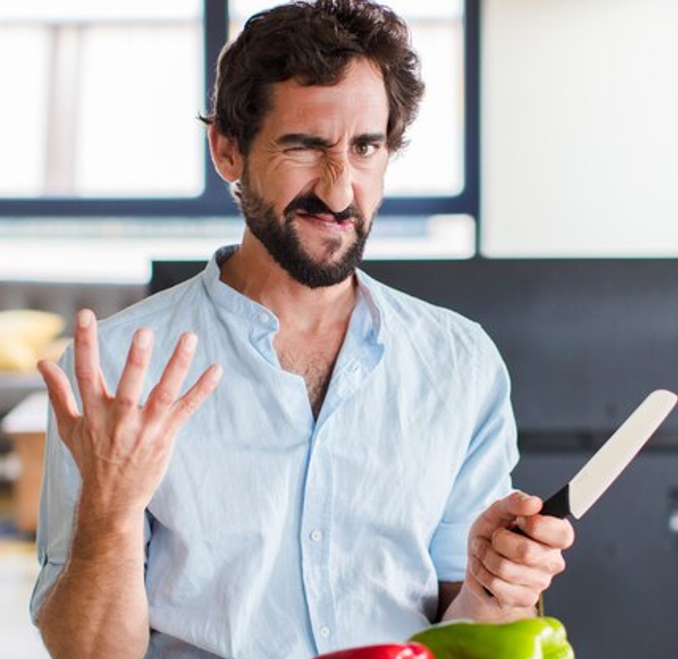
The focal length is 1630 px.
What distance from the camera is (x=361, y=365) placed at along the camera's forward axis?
6.01 ft

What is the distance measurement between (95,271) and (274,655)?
7.22 metres

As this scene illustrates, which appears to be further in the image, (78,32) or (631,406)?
(78,32)

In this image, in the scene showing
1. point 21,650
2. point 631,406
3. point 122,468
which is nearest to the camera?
point 122,468

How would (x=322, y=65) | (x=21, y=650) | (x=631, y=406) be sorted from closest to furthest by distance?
(x=322, y=65) → (x=631, y=406) → (x=21, y=650)

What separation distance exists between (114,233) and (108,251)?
103 millimetres

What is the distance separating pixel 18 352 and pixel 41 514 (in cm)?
563

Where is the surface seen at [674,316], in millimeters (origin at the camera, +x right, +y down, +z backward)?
(586, -24, -2858)

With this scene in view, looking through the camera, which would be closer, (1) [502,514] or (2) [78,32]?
(1) [502,514]

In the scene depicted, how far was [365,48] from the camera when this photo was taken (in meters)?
1.82

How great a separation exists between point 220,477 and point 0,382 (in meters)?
5.55

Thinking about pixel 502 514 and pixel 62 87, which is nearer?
pixel 502 514

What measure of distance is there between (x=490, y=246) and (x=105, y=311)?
2.06 m

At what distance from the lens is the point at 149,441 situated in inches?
53.2

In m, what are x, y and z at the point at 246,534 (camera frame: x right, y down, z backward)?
(-0.10, 0.22, -1.73)

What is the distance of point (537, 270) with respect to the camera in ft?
9.14

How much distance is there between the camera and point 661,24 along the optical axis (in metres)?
8.24

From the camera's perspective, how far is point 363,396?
1.82 m

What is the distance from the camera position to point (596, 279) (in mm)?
2826

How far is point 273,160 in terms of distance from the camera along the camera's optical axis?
1.80m

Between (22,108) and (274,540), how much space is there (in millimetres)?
7227

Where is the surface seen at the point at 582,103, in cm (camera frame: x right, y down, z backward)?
(123, -114, -828)

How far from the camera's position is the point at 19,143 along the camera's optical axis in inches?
340
